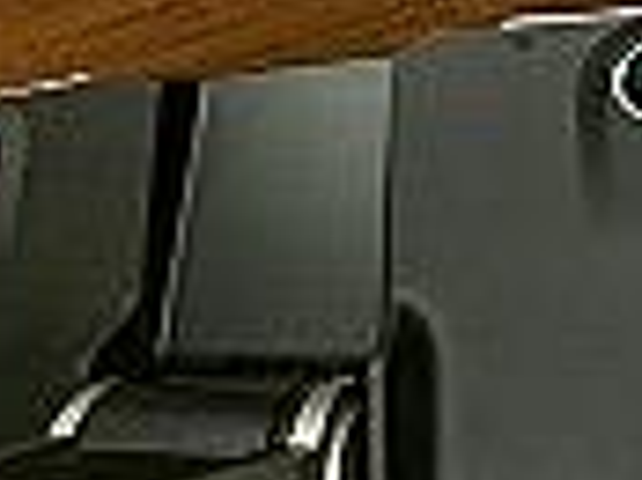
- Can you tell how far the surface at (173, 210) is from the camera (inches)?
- ~20.9 inches
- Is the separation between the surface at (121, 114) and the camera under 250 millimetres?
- no
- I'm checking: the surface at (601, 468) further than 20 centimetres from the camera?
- yes
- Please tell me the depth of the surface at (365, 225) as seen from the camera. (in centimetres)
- ~46.6 centimetres
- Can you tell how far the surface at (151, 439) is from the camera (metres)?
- ~0.368 metres
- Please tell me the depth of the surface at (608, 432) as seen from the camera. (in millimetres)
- ~366 millimetres
